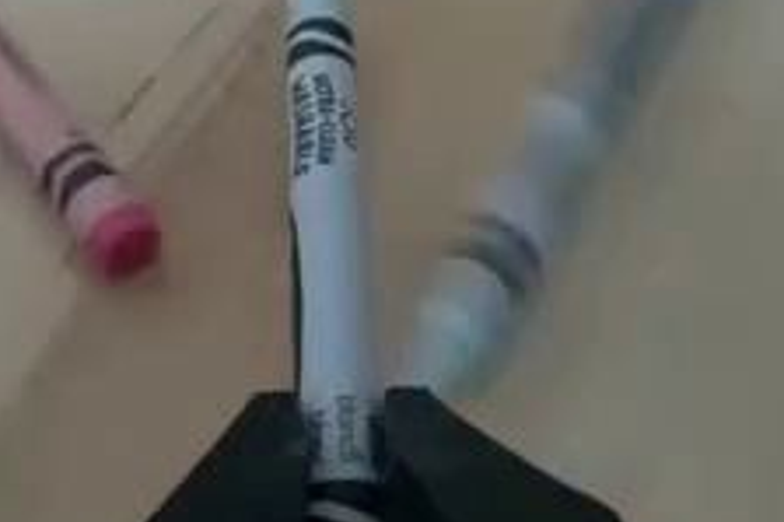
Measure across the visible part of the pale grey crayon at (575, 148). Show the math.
Real size ≈ 1.1 cm
Endpoints: (526, 121), (602, 163)
Apparent size = √((602 - 526)² + (163 - 121)²) = 87 px
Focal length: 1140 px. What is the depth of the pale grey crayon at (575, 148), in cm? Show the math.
Distance = focal length × real size / apparent size = 1140 × 1.1 / 87 = 14.4 cm
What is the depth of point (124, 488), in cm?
12.4
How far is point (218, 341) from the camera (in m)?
0.133
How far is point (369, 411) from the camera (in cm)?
10.6
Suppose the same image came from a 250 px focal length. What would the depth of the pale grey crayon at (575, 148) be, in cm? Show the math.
Distance = focal length × real size / apparent size = 250 × 1.1 / 87 = 3.2 cm
